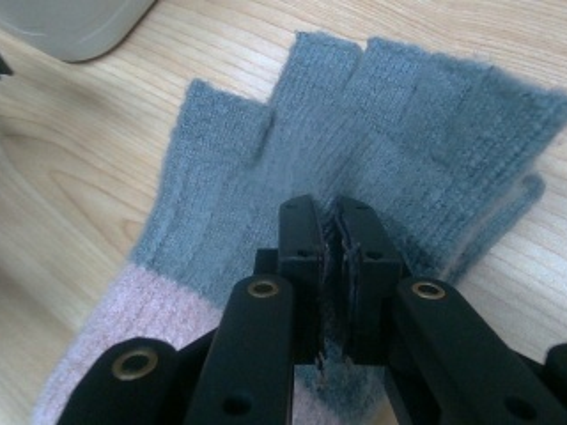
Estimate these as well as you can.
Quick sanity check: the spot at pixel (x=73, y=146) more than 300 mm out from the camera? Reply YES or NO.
NO
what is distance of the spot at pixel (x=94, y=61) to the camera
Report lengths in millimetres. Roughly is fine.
200
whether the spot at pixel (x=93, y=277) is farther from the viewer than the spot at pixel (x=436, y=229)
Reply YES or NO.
YES
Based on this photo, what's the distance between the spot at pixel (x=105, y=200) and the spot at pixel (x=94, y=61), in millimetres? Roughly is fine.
81
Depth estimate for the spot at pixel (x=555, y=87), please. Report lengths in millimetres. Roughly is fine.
154
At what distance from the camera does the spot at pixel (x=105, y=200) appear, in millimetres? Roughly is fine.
172
